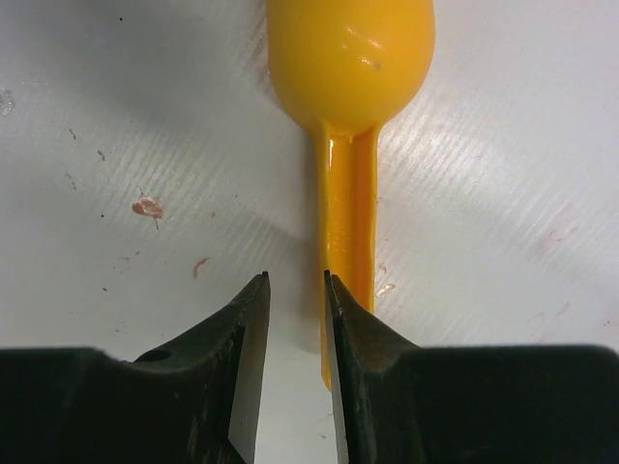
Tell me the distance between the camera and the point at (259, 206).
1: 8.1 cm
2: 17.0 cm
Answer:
2
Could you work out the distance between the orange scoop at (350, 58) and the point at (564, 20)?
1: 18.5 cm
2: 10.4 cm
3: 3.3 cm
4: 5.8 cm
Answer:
2
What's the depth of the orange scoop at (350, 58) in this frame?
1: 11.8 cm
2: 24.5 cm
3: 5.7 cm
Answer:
1
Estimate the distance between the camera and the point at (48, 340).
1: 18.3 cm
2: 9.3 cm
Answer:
1
